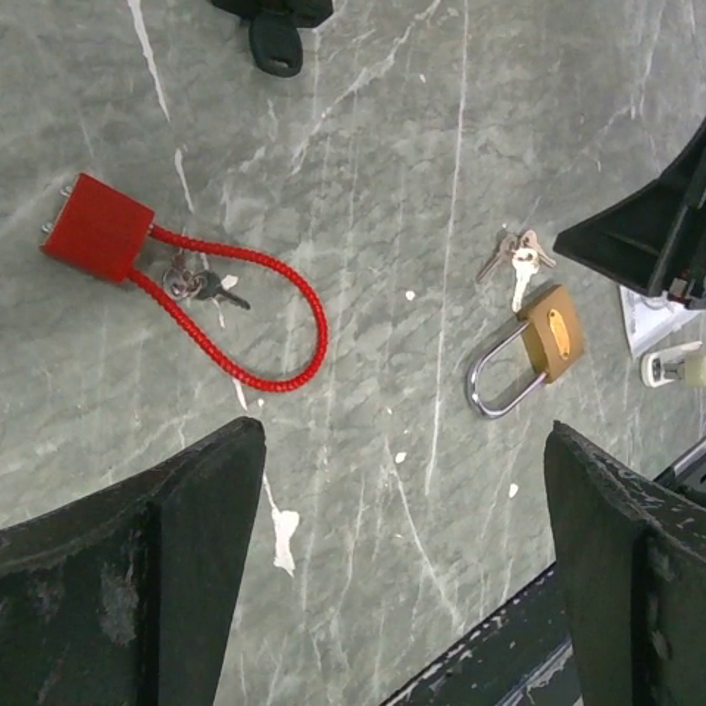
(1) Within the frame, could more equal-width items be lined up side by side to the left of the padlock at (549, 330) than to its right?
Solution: yes
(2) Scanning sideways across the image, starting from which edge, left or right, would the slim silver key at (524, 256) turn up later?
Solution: left
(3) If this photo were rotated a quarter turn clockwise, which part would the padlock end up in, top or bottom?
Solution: bottom
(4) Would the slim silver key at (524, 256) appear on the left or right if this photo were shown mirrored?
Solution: left
